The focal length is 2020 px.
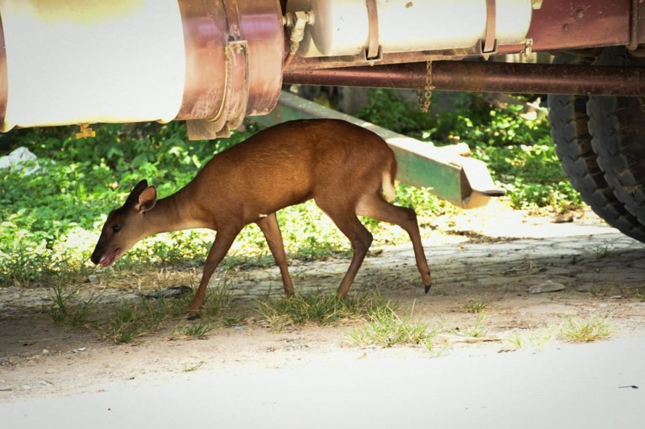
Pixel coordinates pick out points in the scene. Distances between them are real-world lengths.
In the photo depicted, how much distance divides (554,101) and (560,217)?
4.64 meters

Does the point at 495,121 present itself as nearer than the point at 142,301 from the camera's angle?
No

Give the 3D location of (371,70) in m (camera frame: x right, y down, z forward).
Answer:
(0.23, -0.67, 9.43)

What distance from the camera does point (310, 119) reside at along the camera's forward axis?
38.8ft

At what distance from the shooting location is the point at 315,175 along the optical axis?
37.6ft

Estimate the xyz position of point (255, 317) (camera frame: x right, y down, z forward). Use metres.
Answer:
(-0.35, 0.54, 10.48)

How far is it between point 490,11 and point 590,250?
5.73m

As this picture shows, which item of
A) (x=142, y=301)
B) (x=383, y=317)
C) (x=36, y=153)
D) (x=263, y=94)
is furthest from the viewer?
(x=36, y=153)

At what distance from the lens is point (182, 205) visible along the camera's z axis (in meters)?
12.1

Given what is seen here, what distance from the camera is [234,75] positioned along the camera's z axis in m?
7.56

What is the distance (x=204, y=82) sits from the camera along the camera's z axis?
7.46m

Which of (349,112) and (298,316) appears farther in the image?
(349,112)

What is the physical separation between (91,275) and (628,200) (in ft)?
12.7

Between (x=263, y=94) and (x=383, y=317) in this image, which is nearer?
(x=263, y=94)

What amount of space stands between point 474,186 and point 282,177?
12.7ft

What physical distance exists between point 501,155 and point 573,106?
8.83 meters

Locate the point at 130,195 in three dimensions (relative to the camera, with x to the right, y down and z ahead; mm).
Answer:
(-1158, -116, 12206)

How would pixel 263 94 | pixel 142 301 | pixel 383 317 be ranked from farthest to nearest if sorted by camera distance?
pixel 142 301 > pixel 383 317 > pixel 263 94

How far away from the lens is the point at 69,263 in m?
14.3

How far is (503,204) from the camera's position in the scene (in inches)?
715

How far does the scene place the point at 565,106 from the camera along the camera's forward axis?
12311 millimetres

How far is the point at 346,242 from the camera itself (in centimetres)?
1549

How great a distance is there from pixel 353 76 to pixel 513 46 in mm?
1053
